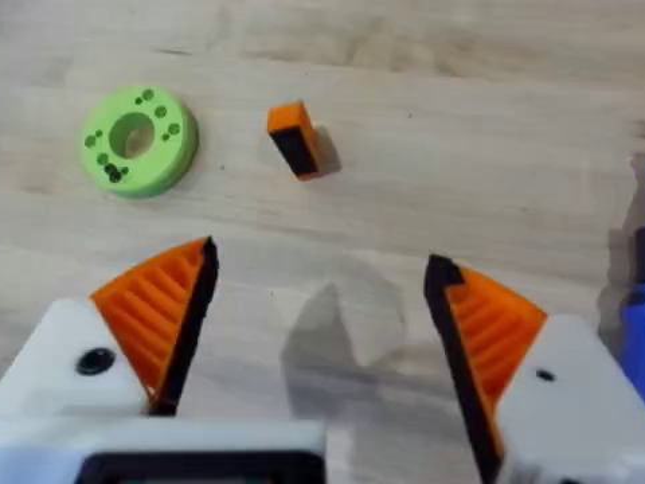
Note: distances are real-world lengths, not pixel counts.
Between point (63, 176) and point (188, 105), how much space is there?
0.118 meters

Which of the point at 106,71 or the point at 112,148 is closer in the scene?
the point at 112,148

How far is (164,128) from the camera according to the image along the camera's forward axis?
1.213 feet

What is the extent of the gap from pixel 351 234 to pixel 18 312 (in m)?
0.264

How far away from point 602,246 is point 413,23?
21.2 centimetres

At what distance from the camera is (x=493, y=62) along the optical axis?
14.17 inches

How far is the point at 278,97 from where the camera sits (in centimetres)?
38.1

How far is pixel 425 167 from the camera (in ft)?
1.155

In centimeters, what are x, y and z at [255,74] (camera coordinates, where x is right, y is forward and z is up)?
(-5.3, 38.8, 13.3)

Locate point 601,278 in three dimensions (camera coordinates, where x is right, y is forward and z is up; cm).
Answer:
(18.0, 31.9, -2.4)

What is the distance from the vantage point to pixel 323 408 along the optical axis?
12.95 inches

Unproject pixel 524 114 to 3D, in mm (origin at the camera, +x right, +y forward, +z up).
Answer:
(143, 348, 90)

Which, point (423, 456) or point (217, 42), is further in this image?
point (217, 42)

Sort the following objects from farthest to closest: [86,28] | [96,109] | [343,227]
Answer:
[86,28], [96,109], [343,227]

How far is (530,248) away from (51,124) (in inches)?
15.29

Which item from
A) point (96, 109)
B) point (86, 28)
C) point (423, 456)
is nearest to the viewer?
point (423, 456)

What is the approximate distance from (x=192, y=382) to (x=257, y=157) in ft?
0.559

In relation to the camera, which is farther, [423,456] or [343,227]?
[343,227]

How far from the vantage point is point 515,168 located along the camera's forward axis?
1.122 ft

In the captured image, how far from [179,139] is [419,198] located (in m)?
0.183

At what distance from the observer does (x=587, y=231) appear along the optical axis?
1.070 ft

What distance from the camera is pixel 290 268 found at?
35.2 cm

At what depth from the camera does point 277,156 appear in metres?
0.371
